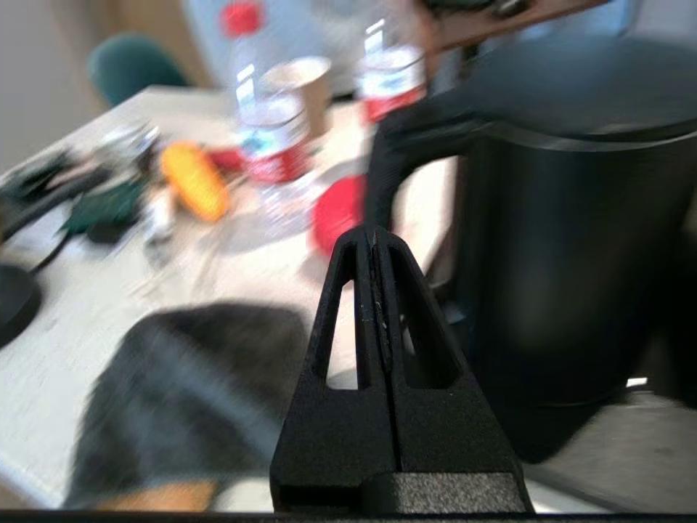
| depth at pixel (160, 111) | 79 cm |
| 3D dist pixel (210, 398) to pixel (638, 165) | 26 cm |
| pixel (38, 136) distance from pixel (675, 27) | 211 cm |
| lens-to-pixel (38, 136) distance | 164 cm |
| sensor-to-pixel (493, 203) distance | 23 cm |
